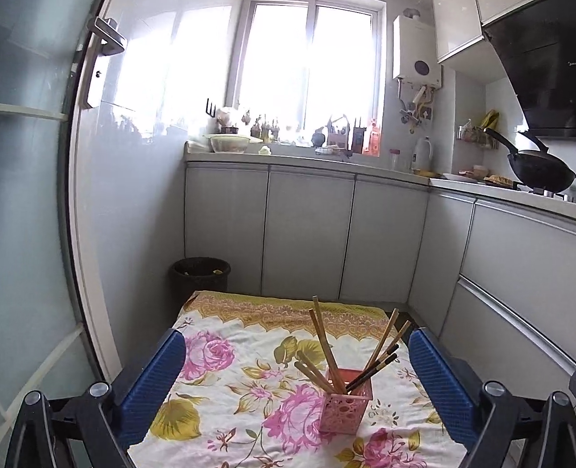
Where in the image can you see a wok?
[540,171]

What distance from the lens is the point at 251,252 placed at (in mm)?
1324

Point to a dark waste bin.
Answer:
(201, 276)

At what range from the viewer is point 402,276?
4.508 ft

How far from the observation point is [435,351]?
0.286 ft

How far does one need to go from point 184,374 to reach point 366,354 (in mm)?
424

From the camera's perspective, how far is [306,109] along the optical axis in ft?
5.935

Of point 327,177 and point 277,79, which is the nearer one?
point 327,177

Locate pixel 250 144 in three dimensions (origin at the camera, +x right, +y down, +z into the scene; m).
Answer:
(-0.216, -0.506, 1.496)

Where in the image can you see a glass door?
[9,232]

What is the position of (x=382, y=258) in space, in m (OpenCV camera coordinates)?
(0.483, 0.123, 1.348)

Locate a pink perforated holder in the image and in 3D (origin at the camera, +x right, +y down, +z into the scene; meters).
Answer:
[346,403], at (0.089, 0.260, 0.359)

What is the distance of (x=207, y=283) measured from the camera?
1.038 meters

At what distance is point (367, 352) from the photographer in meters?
0.618

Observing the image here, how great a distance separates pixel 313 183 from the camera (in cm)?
125.7

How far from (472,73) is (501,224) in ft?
4.092

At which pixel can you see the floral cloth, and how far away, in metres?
(228, 410), 0.412 metres

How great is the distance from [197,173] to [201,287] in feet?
1.764

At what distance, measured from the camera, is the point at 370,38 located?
1667mm

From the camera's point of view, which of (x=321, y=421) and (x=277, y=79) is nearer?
(x=321, y=421)

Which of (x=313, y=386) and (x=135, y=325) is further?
(x=135, y=325)

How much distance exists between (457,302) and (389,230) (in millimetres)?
504
